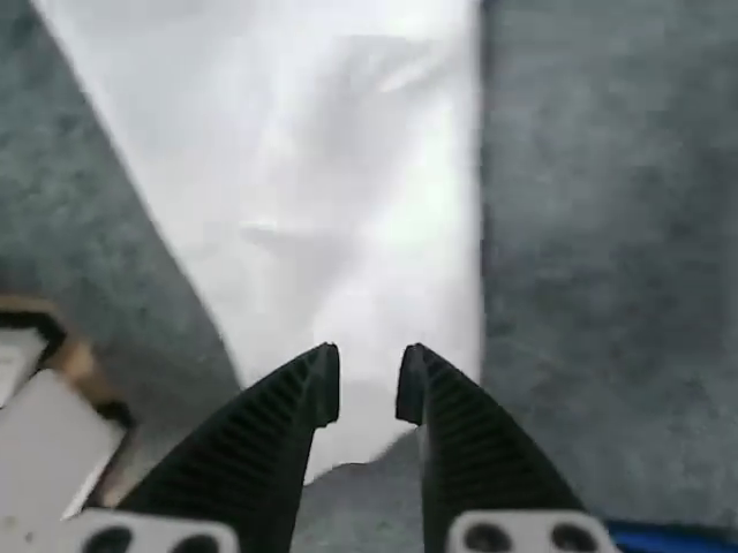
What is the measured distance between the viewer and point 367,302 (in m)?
0.228

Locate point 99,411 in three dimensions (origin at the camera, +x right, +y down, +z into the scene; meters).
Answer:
(-0.122, 0.065, 0.244)

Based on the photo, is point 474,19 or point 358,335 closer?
point 474,19

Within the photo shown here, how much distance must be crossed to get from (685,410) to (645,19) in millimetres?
187

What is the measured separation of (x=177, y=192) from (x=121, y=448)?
0.133 m

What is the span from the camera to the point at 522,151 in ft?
0.669

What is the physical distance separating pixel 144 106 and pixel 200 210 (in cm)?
4.2

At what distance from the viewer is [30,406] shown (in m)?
0.221

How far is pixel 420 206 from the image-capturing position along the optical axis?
21.1 cm

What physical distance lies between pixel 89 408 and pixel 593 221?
9.34 inches

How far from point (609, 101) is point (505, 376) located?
0.126 meters

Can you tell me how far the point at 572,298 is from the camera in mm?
232

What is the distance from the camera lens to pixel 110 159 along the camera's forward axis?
19.8cm

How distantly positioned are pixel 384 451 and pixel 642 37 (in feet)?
0.686

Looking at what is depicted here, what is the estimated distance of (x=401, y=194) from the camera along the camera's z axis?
0.209 meters

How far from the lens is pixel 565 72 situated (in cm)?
19.2

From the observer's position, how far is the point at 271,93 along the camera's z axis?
0.628 feet

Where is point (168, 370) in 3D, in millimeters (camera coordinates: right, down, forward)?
(-88, 44, 238)

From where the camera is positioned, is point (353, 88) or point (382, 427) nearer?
point (353, 88)

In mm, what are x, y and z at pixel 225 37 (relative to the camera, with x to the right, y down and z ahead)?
(-48, -82, 182)
